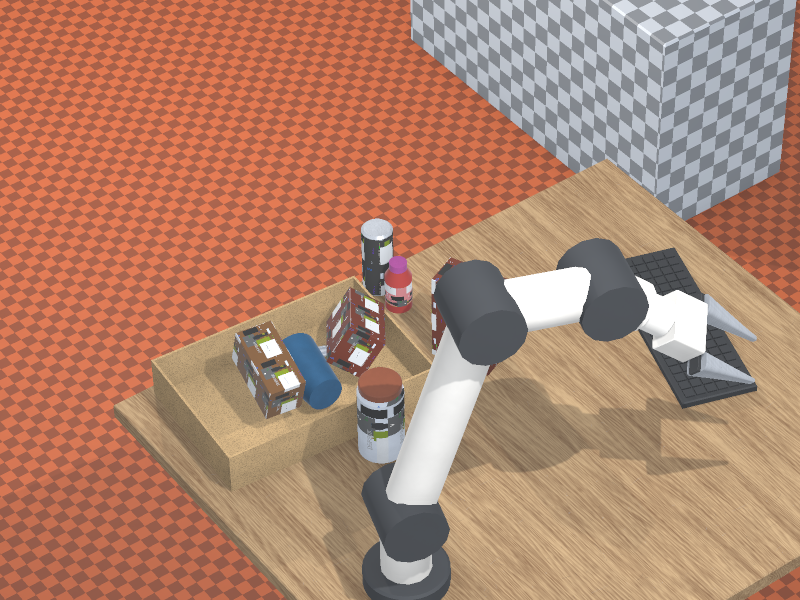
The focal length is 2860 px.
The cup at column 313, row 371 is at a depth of 4.57 meters.
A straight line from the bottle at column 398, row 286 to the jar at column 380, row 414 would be 0.36 meters long.
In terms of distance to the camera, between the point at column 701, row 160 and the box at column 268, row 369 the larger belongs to the point at column 701, row 160.
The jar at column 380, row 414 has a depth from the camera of 4.44 meters.
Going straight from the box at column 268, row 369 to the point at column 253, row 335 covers 0.07 meters.
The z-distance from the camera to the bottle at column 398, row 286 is 4.74 meters.
